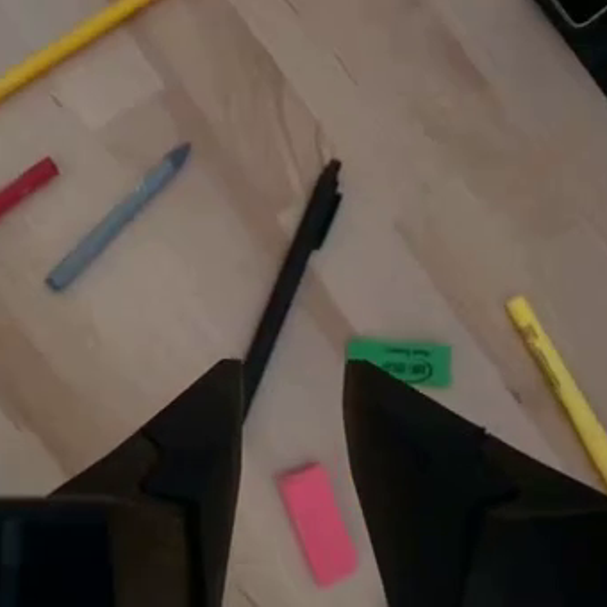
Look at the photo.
If you numbered the yellow stick at (x=573, y=418) and the yellow pencil at (x=36, y=61) from left to right, which would get number 1: the yellow pencil at (x=36, y=61) or the yellow stick at (x=573, y=418)?
The yellow pencil
Turn the image a quarter turn anticlockwise: which of the yellow stick at (x=573, y=418) or the black pen at (x=293, y=286) is then nearer the left-hand edge?
The black pen
From the camera's view, does putting your hand on the right side of the pink eraser at (x=315, y=522) and pushing move the pink eraser at (x=315, y=522) toward the yellow stick at (x=573, y=418)?
No
Splitting the photo into two halves along a vertical line through the gripper, is the yellow pencil at (x=36, y=61) missing from the left or right part?
Right
